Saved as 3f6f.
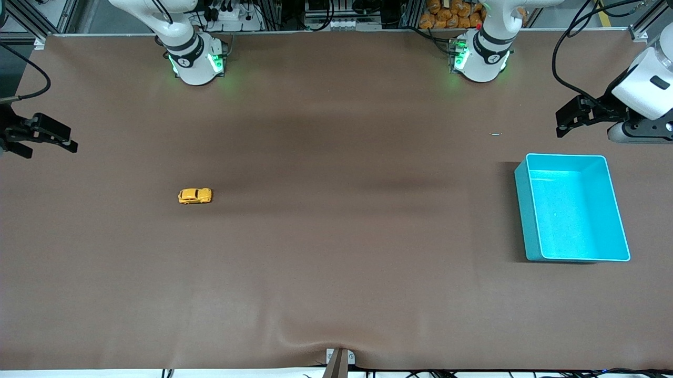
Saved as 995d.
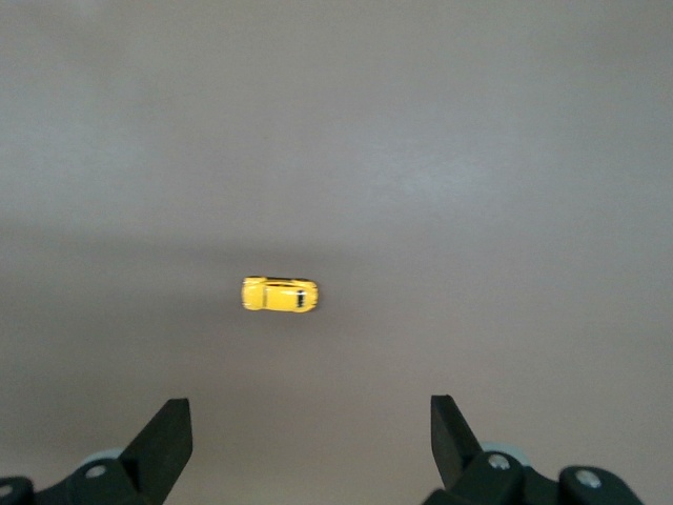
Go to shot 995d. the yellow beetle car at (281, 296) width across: 4.4 cm
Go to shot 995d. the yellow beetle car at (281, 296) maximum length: 10.9 cm
